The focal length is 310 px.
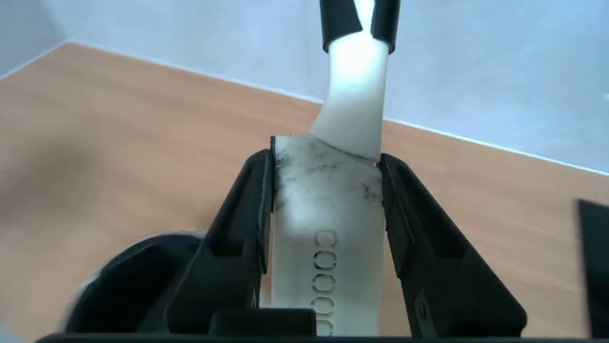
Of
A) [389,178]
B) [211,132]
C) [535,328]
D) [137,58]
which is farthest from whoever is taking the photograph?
[137,58]

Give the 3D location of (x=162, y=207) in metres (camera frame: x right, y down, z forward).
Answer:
(-0.244, 0.063, 0.537)

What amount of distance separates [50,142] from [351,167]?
2.617 feet

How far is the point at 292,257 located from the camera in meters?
0.116

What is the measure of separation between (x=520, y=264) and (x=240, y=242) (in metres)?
0.497

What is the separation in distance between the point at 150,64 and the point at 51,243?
55.2 centimetres

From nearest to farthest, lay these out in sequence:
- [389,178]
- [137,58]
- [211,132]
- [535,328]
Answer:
[389,178], [535,328], [211,132], [137,58]

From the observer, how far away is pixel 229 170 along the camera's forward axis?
1.917 ft

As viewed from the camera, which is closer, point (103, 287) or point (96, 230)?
point (103, 287)

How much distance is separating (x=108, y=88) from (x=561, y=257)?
3.295ft

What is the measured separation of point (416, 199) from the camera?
0.326 ft

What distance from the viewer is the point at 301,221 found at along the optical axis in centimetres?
11.5

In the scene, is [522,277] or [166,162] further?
[166,162]

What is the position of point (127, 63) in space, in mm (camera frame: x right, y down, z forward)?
(-500, -305, 876)

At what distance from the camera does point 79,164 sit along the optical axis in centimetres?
61.8

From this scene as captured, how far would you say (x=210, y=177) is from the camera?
0.575 meters

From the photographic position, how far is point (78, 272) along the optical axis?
46.5cm

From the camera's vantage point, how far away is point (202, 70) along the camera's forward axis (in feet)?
2.632

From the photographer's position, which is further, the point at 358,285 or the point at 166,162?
the point at 166,162

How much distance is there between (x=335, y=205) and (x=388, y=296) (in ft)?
1.126

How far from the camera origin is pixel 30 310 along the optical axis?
433 mm

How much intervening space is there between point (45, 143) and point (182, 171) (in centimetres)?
34.7

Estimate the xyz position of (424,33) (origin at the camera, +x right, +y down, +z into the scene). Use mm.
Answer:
(192, -216, 487)
